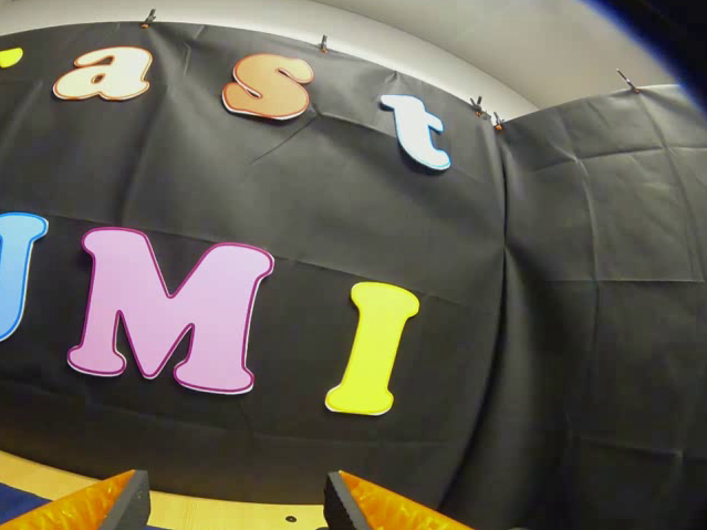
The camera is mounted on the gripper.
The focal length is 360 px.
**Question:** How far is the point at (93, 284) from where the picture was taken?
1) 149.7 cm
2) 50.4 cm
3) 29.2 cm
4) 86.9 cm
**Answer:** 2

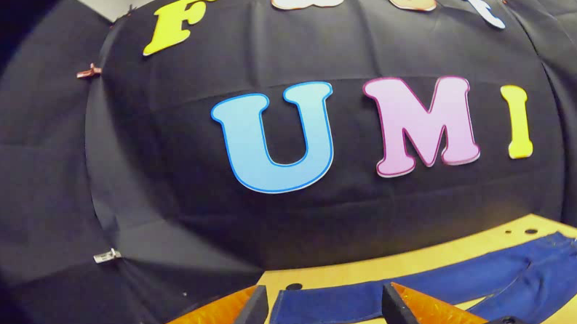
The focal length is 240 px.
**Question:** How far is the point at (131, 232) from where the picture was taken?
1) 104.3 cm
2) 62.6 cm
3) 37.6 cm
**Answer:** 2

